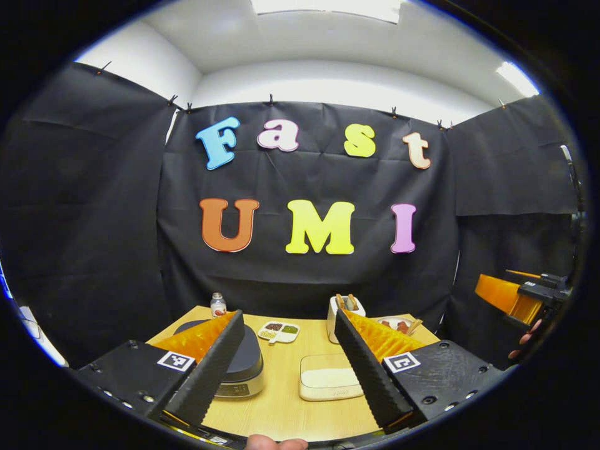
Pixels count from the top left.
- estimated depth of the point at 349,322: 114 millimetres
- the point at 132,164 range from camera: 675 millimetres
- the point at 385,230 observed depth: 939 millimetres
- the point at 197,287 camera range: 900 millimetres
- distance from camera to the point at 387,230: 938 millimetres
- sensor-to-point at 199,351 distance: 74 millimetres
